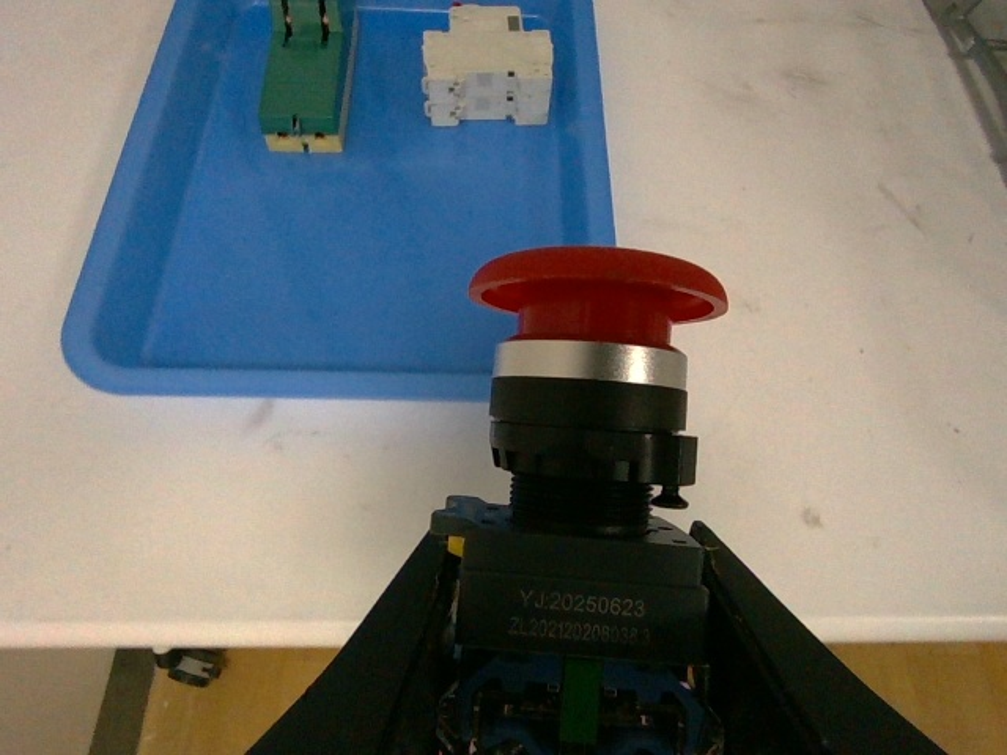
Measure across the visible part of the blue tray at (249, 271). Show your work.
Real span ~ 25.8 cm
Opposite edges: (107, 199), (609, 199)
Span in the image = 609 - 107 = 502 px
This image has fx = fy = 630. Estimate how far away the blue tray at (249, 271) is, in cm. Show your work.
Depth = focal length * real span / span in the image = 630 * 25.8 / 502 = 32.4 cm
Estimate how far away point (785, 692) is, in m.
0.065
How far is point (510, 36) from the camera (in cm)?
37.1
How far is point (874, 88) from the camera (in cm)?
42.8
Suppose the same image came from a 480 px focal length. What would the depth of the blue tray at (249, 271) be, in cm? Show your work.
Depth = focal length * real span / span in the image = 480 * 25.8 / 502 = 24.7 cm
